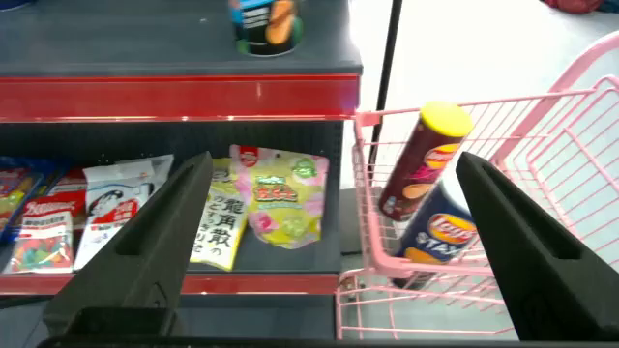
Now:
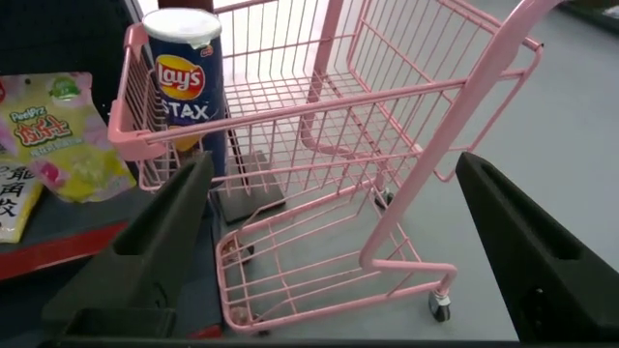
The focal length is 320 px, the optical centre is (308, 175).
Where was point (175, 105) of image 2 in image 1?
[434, 242]
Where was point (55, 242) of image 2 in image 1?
[255, 277]
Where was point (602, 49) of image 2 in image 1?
out of view
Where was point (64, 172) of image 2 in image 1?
[275, 224]
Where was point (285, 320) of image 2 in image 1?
out of view
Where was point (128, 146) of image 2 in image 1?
[392, 269]
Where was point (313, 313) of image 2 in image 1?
out of view
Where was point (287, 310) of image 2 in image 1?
out of view
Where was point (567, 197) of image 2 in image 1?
out of view
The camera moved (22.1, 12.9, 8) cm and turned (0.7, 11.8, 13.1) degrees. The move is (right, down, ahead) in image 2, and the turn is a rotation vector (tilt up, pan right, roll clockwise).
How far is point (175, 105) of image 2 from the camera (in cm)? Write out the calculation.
Match in image 1: (434, 242)
Lens distortion: small
Without the rotation = (434, 242) rotated by (-0.7, -11.8, -13.1) degrees = (375, 221)
Shift in x = 375 - 175 = 200 px
Pixels from centre = 375 - 308 = 67 px
Depth = (focal length * move right - pixels from centre * move ahead) / shift = (320 * 22.1 - 67 * 8) / 200 = (7072 - 536) / 200 = 6536 / 200 = 32.7 cm
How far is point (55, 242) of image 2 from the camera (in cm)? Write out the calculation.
Match in image 1: (255, 277)
Lens distortion: small
Without the rotation = (255, 277) rotated by (-0.7, -11.8, -13.1) degrees = (211, 304)
Shift in x = 211 - 55 = 156 px
Pixels from centre = 211 - 308 = -97 px
Depth = (focal length * move right - pixels from centre * move ahead) / shift = (320 * 22.1 - (-97) * 8) / 156 = (7072 - (-776)) / 156 = 7848 / 156 = 50.3 cm
